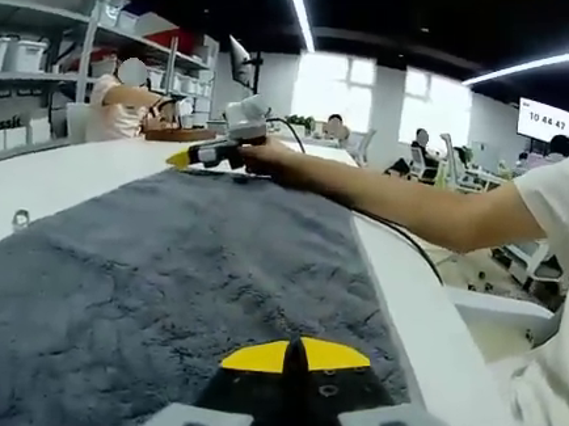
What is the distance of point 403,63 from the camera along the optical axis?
4.845m

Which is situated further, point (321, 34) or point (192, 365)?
point (321, 34)

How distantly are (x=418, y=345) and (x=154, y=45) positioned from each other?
371.1cm

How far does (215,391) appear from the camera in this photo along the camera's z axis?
0.067 meters

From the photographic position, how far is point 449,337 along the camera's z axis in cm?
13.5

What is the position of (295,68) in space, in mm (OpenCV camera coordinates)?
(221, -3063, 5322)

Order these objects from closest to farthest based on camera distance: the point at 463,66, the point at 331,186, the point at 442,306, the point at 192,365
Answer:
the point at 192,365 < the point at 442,306 < the point at 331,186 < the point at 463,66

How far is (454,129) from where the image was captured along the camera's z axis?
4901 millimetres

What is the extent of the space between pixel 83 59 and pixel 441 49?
5.221 m

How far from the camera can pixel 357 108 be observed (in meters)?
5.280

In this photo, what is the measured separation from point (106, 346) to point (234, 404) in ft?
0.258

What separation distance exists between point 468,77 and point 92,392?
6625mm

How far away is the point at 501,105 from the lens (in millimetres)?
4513

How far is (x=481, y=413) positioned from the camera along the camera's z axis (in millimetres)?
78

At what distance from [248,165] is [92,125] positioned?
4.335ft

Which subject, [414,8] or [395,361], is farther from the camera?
[414,8]

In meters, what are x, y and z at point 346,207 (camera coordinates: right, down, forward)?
(0.088, -0.008, 0.386)

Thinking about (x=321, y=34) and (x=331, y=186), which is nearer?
(x=331, y=186)

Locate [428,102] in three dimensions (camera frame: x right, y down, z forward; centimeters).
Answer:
(298.6, -232.4, 491.5)

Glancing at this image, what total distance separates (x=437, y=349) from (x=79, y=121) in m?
1.903

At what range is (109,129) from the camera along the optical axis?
1.224 metres

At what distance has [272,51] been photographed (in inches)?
210.55

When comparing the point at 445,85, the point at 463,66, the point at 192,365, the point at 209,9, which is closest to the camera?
the point at 192,365
